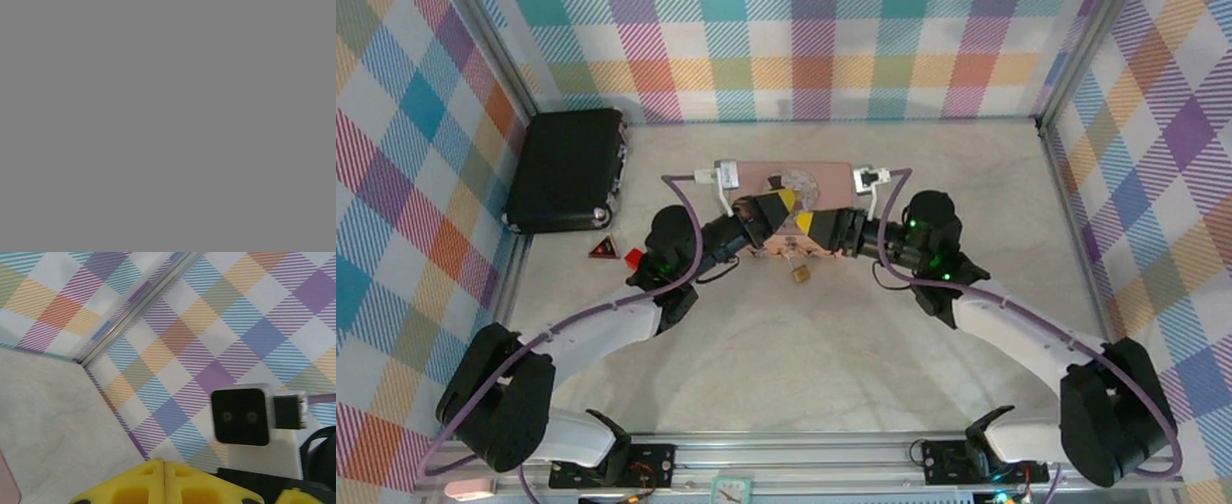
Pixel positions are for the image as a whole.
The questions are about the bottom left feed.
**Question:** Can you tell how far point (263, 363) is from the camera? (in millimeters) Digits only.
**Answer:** 674

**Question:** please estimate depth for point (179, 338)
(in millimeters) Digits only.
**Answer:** 757

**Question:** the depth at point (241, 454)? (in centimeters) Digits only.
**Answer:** 17.9

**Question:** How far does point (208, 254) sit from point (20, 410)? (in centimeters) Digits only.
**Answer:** 66.8

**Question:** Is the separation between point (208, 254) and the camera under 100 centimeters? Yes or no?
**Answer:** Yes

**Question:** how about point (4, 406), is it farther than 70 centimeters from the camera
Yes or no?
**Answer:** No

